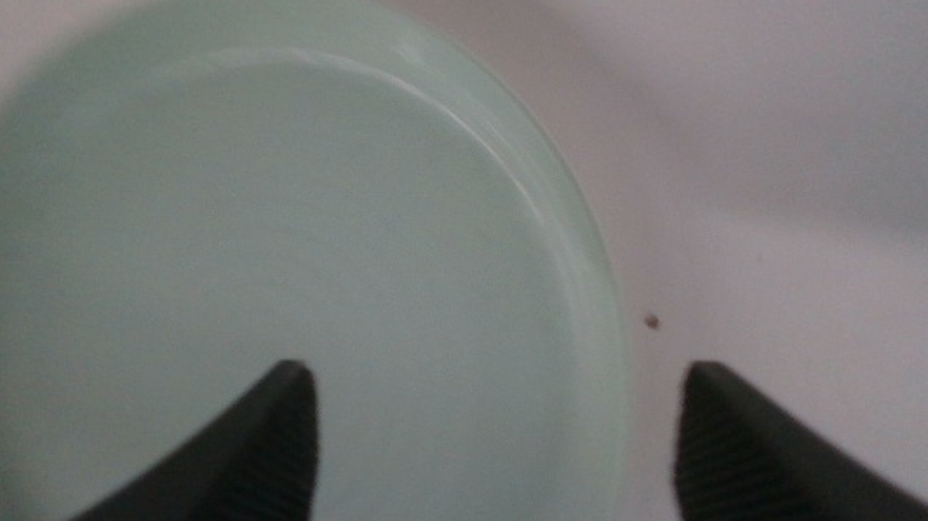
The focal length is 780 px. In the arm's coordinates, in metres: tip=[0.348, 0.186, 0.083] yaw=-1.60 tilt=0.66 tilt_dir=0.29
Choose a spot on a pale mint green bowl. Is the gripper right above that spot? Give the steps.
Pale mint green bowl: at (263, 187)
Spot straight below the gripper: (546, 426)
Offset right in the picture ≈ -0.070 m
Offset up in the picture ≈ 0.059 m
Picture right, in the arm's axes = (cos(yaw), sin(yaw)) = (cos(-1.60), sin(-1.60)) = (-0.029, -1.000)
Picture up, in the arm's axes = (-sin(yaw), cos(yaw)) = (1.000, -0.029)
Move = offset right * picture right + offset up * picture up = -0.070 * (-0.029, -1.000) + 0.059 * (1.000, -0.029) = (0.061, 0.068) m
Target = tip + move = (0.348, 0.186) + (0.061, 0.068) = (0.409, 0.254) m
Length of the move = sqrt(0.061^2 + 0.068^2) = 0.091 m
Lined up (within 0.02 m)? 0.091 >= 0.02, so no
